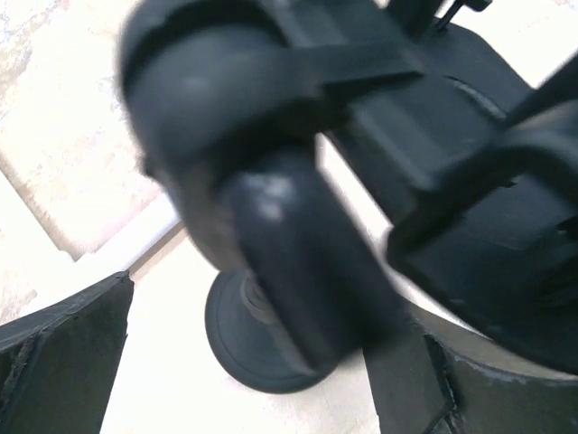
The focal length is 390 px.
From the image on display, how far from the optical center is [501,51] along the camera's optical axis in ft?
1.18

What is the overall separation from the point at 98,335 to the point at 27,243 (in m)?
0.23

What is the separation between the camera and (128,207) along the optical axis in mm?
322

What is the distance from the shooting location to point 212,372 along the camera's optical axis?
0.927ft

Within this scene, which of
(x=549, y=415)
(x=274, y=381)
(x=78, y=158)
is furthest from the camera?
(x=78, y=158)

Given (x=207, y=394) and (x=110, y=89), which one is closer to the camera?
(x=207, y=394)

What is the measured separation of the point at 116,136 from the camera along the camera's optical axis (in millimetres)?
343

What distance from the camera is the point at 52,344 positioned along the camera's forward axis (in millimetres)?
87

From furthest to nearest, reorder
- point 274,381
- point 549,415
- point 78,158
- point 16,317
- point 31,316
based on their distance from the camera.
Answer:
point 78,158, point 16,317, point 274,381, point 31,316, point 549,415

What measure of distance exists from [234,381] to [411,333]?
0.22m

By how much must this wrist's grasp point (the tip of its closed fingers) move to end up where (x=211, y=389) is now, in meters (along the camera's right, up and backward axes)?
(-0.039, -0.100, -0.132)

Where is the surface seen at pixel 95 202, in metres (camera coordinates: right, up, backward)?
(-0.167, 0.013, -0.324)

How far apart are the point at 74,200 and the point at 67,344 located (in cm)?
27.0

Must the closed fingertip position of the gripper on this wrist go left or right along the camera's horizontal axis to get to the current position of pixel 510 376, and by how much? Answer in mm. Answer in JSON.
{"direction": "right", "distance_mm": 51}

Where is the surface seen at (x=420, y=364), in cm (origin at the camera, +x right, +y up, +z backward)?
(3.0, -3.4, -9.0)

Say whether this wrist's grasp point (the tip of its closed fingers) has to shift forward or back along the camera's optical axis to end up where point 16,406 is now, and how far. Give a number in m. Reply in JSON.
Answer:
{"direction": "back", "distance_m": 0.073}

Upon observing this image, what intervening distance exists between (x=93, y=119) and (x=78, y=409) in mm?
313

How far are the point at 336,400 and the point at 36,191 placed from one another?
0.30 metres

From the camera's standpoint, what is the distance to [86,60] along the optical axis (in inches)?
14.53

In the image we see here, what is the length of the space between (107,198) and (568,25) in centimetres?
44.1

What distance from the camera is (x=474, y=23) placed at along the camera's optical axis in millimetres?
370

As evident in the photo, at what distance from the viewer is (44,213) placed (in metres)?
0.32

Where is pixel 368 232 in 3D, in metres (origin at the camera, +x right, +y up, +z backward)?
(0.063, -0.013, -0.314)

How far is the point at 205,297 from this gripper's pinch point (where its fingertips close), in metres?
0.16

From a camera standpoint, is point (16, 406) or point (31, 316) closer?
point (16, 406)

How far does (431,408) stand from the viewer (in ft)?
0.28
